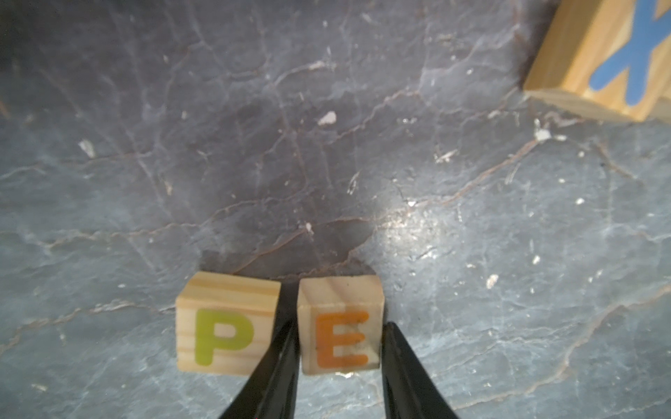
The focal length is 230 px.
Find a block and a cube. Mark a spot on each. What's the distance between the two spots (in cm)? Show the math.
Block: pixel (224, 306), depth ≈ 7.3 cm
Cube: pixel (599, 72), depth ≈ 5.9 cm
Offset in the image plane ≈ 11.8 cm
Depth offset = 7.3 − 5.9 = 1.4 cm
Total distance = √(offset in the image plane² + depth offset²) = √(11.8² + 1.4²) = 11.9 cm
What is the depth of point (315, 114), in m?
0.07
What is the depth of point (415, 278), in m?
0.09
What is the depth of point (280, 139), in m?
0.07
